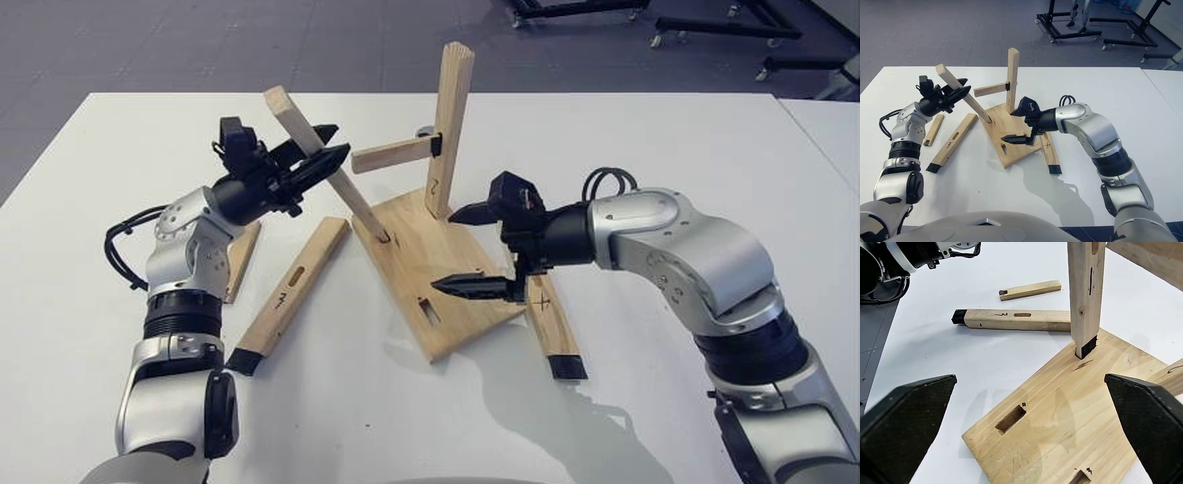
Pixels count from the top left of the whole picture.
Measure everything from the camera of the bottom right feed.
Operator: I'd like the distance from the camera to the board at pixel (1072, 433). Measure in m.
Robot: ~0.158 m.
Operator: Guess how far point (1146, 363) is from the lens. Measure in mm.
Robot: ~196 mm.
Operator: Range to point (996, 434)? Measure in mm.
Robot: ~165 mm.
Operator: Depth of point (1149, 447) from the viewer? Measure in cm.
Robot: ~6.4 cm.
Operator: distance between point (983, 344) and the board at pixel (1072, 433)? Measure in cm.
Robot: ~20.1 cm.
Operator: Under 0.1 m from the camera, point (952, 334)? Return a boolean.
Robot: False
